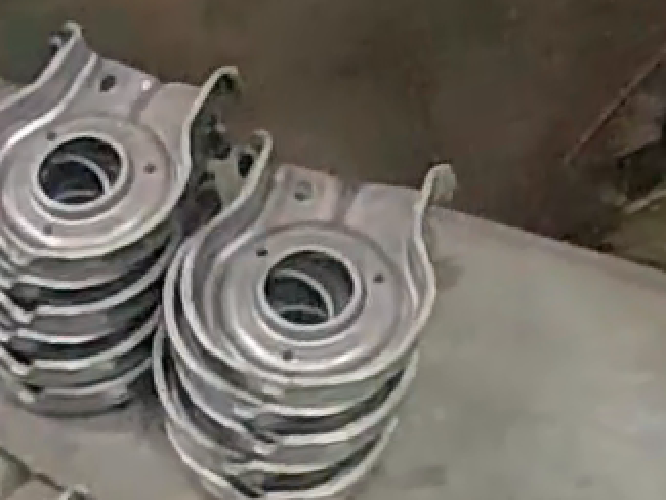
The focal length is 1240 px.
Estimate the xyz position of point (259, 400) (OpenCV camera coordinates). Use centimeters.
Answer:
(-3.1, 6.1, 50.9)

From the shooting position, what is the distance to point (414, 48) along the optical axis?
6.923 feet

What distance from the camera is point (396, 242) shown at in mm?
569

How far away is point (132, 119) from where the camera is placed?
57.2 centimetres

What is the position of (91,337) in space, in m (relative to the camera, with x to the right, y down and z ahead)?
(-0.108, 0.039, 0.547)

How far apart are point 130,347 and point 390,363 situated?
12.3 centimetres

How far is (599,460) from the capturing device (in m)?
0.58

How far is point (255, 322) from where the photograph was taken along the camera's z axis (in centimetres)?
52.7

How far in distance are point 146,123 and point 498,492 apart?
0.23 metres

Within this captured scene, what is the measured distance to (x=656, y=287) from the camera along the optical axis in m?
0.64

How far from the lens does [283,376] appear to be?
1.685 ft

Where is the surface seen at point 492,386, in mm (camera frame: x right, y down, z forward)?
(73, 63, 598)

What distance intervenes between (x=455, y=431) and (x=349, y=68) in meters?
1.56

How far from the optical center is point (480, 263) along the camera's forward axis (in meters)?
0.65

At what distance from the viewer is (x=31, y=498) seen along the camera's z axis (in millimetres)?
547
